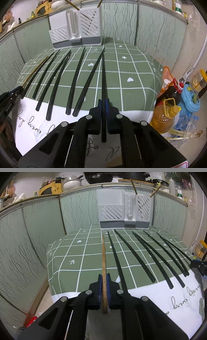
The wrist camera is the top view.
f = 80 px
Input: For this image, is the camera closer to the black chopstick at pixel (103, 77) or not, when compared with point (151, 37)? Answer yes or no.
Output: Yes.
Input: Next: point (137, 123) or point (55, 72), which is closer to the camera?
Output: Point (137, 123).
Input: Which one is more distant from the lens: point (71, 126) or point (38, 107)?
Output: Point (38, 107).
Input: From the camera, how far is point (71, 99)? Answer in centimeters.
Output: 14.1 cm.
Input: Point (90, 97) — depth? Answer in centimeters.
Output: 14.5 cm.
